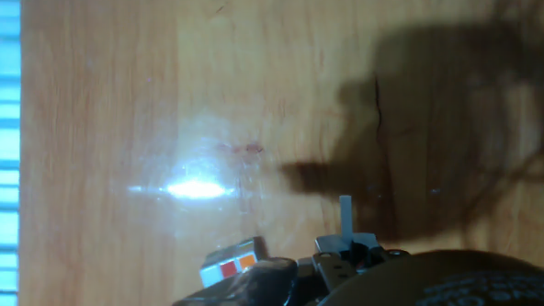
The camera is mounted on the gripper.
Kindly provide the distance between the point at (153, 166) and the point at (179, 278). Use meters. 0.124m
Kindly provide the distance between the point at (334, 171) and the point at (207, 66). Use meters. 0.179m
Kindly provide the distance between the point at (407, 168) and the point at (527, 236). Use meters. 0.157m
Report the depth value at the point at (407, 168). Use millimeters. 459mm
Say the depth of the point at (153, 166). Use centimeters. 44.7cm
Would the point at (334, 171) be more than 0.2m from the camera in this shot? yes
